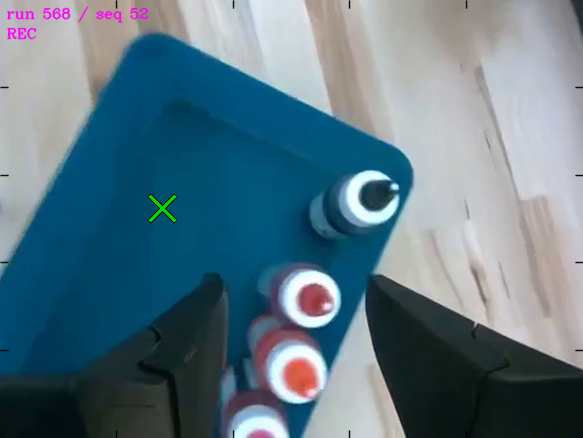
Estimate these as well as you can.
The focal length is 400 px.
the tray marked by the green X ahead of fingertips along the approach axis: 17.5 centimetres.
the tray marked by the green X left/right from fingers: Left by 8.2 centimetres.
